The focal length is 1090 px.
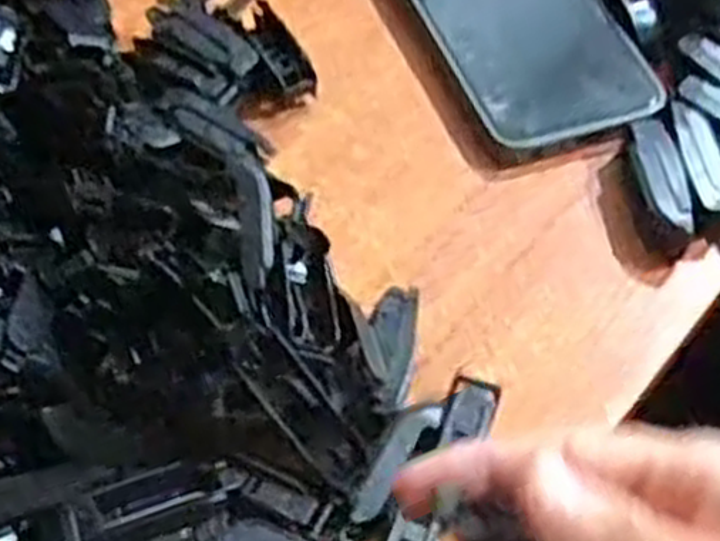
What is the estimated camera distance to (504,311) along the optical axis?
38.1 centimetres

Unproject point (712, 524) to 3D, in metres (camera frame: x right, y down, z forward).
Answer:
(0.077, 0.056, 0.229)

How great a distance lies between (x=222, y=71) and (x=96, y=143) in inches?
2.93

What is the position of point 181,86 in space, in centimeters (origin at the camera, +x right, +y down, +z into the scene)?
(-6.5, -6.6, 41.0)

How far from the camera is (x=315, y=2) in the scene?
46.2cm

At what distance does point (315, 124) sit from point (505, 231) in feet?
0.28

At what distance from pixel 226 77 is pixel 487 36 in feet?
0.35

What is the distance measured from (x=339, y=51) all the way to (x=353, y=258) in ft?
0.33

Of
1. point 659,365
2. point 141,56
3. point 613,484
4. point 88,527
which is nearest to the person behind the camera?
point 613,484

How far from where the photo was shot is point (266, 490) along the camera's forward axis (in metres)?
0.32

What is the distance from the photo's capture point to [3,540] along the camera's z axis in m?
0.28

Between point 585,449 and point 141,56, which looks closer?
point 585,449

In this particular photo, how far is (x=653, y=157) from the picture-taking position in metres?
0.41

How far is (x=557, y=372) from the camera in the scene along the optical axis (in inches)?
14.43

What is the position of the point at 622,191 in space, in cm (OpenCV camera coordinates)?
(10.1, -3.0, 41.4)

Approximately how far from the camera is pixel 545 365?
0.37 meters

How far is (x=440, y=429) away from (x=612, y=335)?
0.08m

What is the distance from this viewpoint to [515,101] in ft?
1.40

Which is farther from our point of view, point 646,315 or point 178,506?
point 646,315

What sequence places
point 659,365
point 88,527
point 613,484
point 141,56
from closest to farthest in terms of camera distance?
point 613,484, point 88,527, point 659,365, point 141,56

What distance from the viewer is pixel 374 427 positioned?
33.0 cm

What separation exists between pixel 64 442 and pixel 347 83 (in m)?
0.21

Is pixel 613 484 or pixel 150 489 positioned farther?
pixel 150 489
